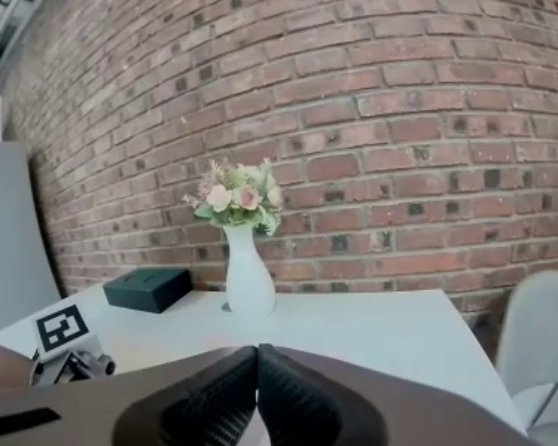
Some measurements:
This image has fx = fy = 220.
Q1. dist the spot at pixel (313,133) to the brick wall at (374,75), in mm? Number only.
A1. 191

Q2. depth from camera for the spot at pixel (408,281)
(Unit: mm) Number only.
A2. 505

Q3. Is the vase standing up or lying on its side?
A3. Standing upright

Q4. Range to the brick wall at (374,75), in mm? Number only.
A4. 438

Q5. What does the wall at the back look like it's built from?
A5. It seems to be made of reddish bricks with pale mortar.

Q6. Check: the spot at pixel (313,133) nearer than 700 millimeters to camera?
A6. Yes.

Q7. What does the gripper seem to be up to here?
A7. Possibly approaching items on a table

